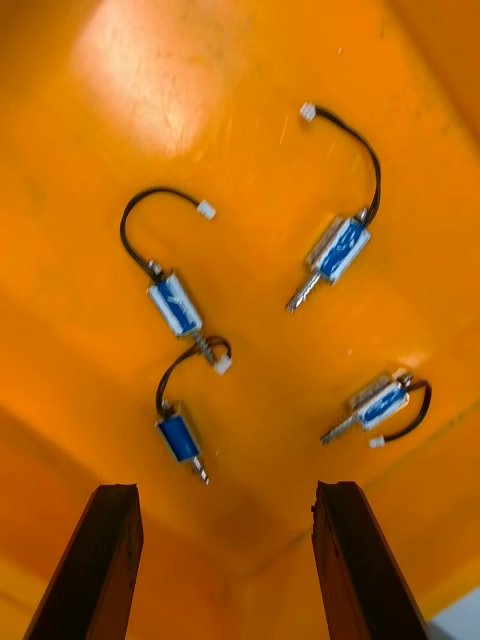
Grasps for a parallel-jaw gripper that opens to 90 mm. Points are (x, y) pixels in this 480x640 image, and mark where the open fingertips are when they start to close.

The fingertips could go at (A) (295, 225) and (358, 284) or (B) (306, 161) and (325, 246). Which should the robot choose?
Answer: A

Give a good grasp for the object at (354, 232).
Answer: [[295, 237], [355, 280]]

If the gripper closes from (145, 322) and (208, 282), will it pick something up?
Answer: Yes

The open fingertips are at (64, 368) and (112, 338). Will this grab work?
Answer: No

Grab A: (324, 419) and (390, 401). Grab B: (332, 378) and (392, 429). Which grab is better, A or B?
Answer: B

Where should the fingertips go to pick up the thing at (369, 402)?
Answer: [[336, 362], [390, 438]]

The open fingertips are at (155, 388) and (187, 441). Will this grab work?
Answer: No

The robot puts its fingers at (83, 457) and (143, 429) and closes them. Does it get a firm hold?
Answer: No

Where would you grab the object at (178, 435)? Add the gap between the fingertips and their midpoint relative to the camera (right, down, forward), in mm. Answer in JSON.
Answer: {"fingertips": [[140, 427], [203, 403]], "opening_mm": 38, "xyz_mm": [-32, 58, 215]}

